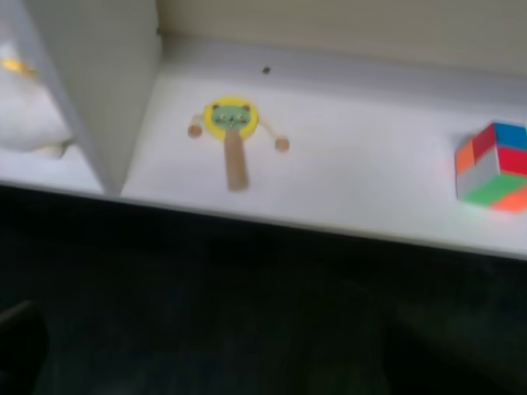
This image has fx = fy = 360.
Q: Where's the colour cube located at [512, 165] relative to the claw, left or right?
A: Right.
Q: How far does the small yellow rattle drum located at [231, 125] sit from the gripper fingertips? Roughly is fine. Write numbers in words.
A: Twenty-six centimetres.
Q: In the approach direction, what's the distance between the fingertips and the colour cube located at [512, 165]? Roughly is fine. Write numbers in words.
A: Nineteen centimetres.
